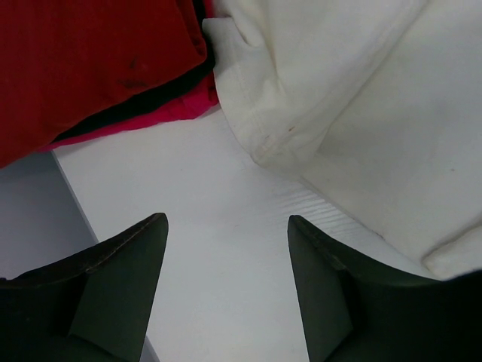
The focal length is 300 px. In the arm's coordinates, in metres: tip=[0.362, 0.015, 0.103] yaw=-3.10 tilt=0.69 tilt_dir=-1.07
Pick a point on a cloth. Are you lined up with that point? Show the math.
Cloth: at (77, 56)
Spot straight below the gripper: (270, 178)
Error right in the image ≈ -0.085 m
Error up in the image ≈ 0.081 m
Image right, in the arm's axes = (cos(yaw), sin(yaw)) = (cos(-3.10), sin(-3.10)) = (-0.999, -0.042)
Image up, in the arm's axes = (-sin(yaw), cos(yaw)) = (0.042, -0.999)
Move = error right × image right + error up × image up = -0.085 × (-0.999, -0.042) + 0.081 × (0.042, -0.999) = (0.088, -0.077) m
Goal = tip + move = (0.362, 0.015) + (0.088, -0.077) = (0.450, -0.062) m
Length of the move = √(0.088² + (-0.077)²) = 0.117 m
Lined up (within 0.02 m)? 0.117 ≥ 0.02, so no
